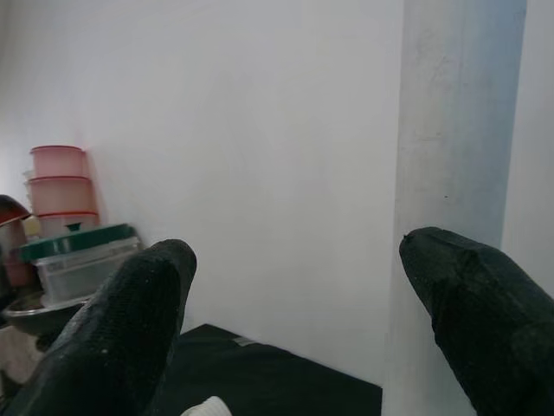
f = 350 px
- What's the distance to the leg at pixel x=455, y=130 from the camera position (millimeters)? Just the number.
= 95
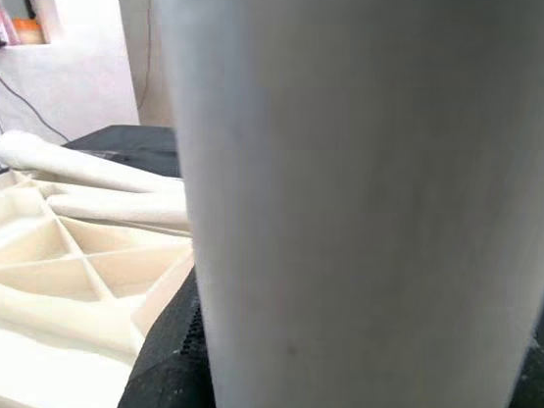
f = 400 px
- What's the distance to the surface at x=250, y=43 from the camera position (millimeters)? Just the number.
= 50
